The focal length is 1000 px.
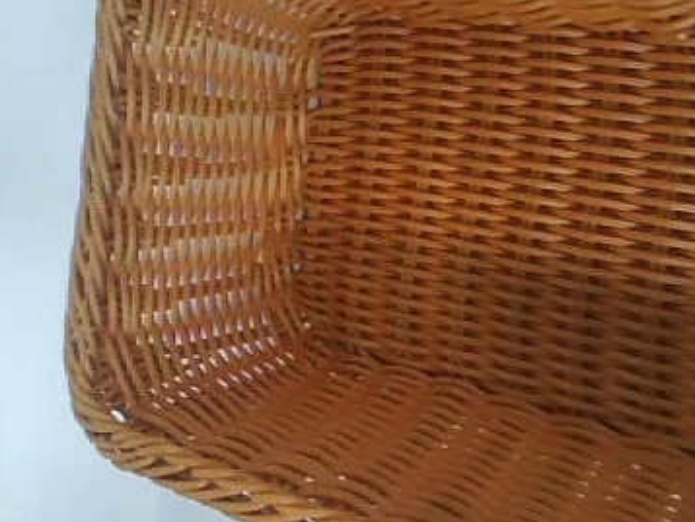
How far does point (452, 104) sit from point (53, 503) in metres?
0.265

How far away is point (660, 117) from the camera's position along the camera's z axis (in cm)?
29.4

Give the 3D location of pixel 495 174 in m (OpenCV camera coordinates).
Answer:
(0.049, -0.028, 0.326)

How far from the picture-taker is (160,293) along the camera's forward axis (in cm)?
34.2

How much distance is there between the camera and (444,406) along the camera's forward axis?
1.054 ft

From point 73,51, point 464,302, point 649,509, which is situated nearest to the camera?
point 649,509

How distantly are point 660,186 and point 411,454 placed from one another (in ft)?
0.352

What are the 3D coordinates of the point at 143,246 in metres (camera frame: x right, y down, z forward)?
(-0.068, -0.005, 0.332)

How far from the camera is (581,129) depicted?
1.010ft

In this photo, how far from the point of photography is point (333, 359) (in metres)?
0.360

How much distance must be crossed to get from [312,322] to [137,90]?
0.357ft

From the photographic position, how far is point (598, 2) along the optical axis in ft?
0.943

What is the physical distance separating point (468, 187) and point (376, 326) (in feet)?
0.195

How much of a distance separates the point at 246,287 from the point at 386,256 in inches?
2.20

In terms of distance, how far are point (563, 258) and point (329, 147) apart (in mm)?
99

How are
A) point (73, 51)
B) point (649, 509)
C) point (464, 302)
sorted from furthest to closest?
point (73, 51) → point (464, 302) → point (649, 509)

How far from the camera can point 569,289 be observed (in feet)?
1.021

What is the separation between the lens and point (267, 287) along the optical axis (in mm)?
373

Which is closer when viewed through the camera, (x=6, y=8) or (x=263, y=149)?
(x=263, y=149)

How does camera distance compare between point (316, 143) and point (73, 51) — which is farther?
point (73, 51)

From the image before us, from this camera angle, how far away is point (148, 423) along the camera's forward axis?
0.316m

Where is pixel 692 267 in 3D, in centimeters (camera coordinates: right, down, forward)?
(9.9, 0.2, 28.7)
